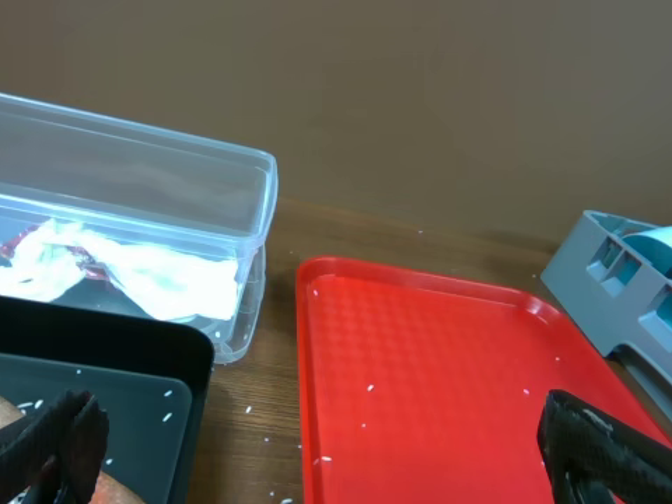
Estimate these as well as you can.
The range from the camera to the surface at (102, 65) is 52.5 centimetres.
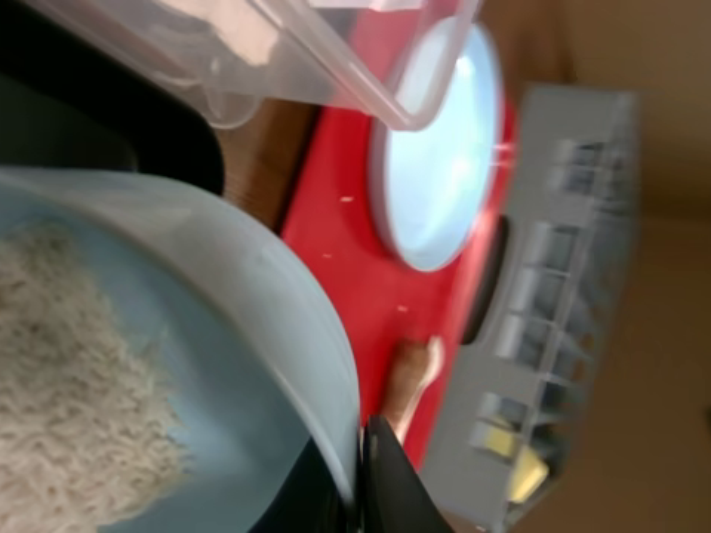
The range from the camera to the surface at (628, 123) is 48.7 centimetres.
